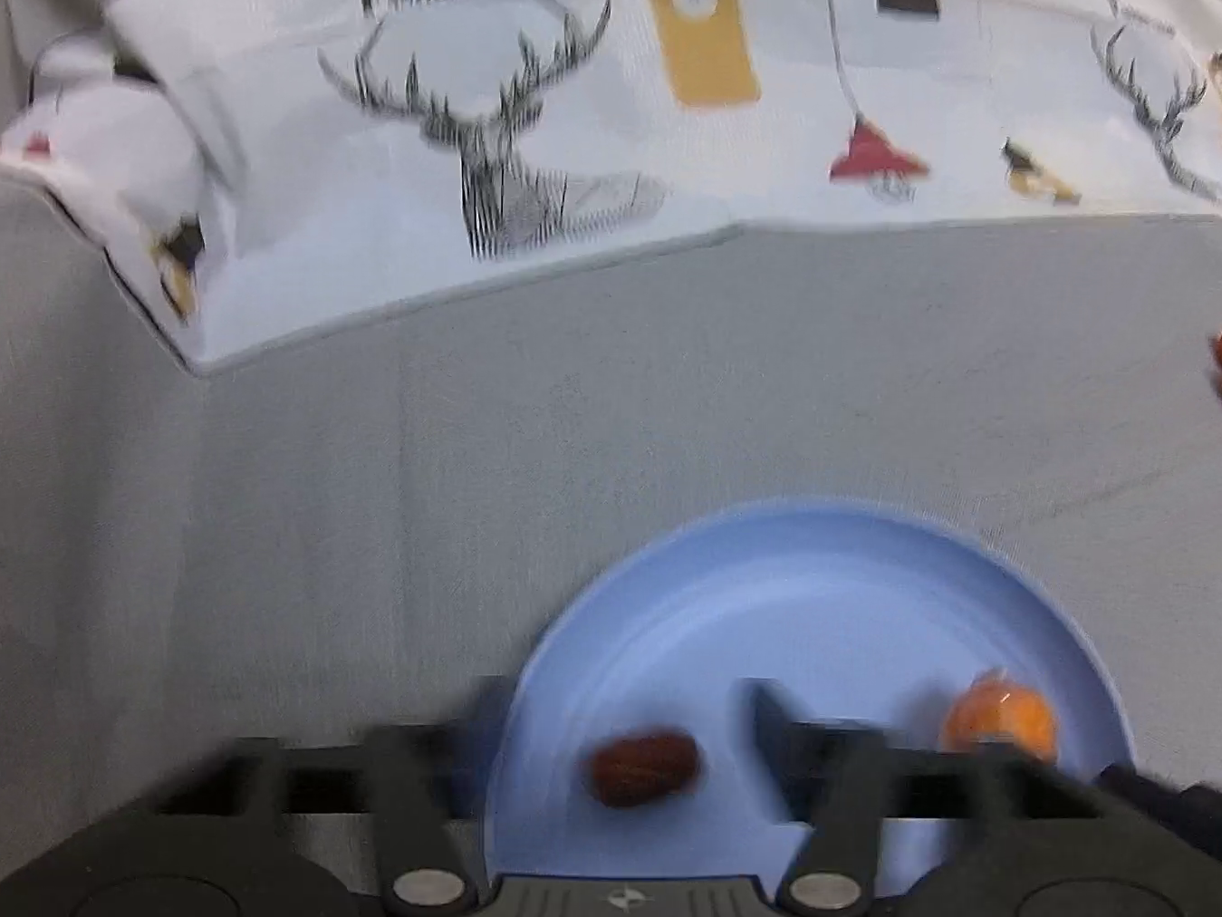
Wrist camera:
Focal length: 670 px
* **depth at the date near (643, 767):** 18.2 cm
* **depth at the orange near (1001, 718):** 16.3 cm
* **the date near (643, 767) end-to-end length:** 3.5 cm
* **measured distance the date near (643, 767) to the orange near (1001, 718):** 10.3 cm
